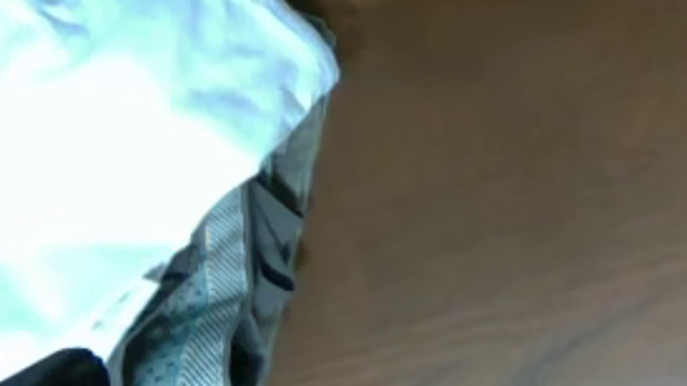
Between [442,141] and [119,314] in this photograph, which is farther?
[442,141]

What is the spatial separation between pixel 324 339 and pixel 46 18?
19.3 centimetres

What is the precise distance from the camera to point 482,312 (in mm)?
401

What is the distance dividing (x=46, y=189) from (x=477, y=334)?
0.658ft

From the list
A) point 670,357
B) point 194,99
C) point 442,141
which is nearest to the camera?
point 194,99

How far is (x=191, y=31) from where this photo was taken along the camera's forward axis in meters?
0.340

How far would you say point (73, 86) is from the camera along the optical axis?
335mm

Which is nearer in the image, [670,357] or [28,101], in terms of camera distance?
[28,101]

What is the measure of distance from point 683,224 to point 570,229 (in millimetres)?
55

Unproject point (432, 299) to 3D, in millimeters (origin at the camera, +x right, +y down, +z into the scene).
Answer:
(45, 52, 407)

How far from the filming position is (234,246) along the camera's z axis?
0.378 m

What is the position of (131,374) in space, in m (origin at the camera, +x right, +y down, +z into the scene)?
(-0.081, 0.071, 0.354)

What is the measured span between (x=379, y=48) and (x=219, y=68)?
111 mm

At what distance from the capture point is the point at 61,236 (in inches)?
13.80

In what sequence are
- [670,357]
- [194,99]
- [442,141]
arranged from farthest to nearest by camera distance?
[442,141] > [670,357] > [194,99]

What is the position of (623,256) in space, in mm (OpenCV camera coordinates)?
(136, 32, 386)

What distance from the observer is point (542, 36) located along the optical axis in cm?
40.5

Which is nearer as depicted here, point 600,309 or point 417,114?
point 600,309

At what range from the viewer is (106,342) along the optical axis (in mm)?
342

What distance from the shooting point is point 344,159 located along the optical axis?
424 mm

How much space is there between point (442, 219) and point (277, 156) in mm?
88

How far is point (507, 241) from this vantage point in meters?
0.401
